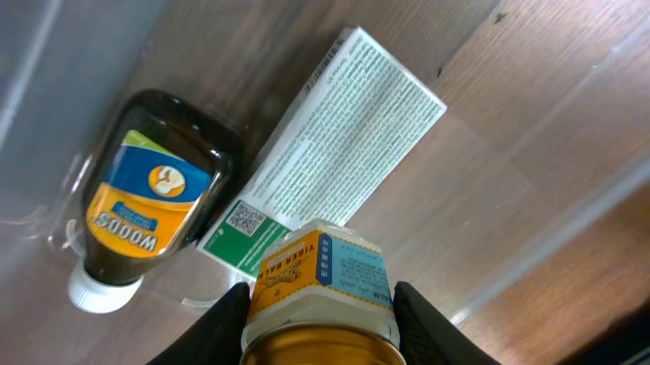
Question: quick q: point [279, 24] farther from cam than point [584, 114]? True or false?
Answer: false

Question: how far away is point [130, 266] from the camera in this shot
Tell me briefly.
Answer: Roughly 15.1 cm from the viewpoint.

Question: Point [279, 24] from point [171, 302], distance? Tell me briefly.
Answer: Looks like 18.5 cm.

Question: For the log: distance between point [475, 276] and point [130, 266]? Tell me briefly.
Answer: Around 20.9 cm.

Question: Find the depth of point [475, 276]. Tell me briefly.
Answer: The depth is 22.6 cm.

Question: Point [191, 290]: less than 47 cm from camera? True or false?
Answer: true

